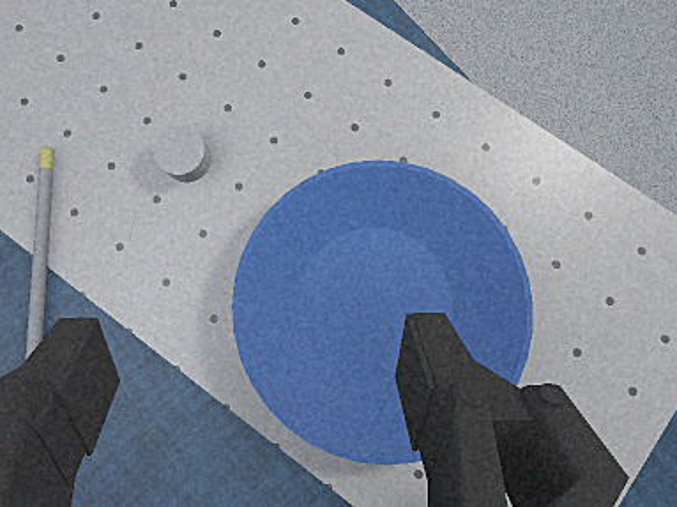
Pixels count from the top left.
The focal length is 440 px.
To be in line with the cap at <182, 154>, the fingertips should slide 5 centimeters left.
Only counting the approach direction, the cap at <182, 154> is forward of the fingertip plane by 14 centimeters.
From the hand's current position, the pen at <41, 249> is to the left.
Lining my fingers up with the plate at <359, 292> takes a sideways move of 4 centimeters right.
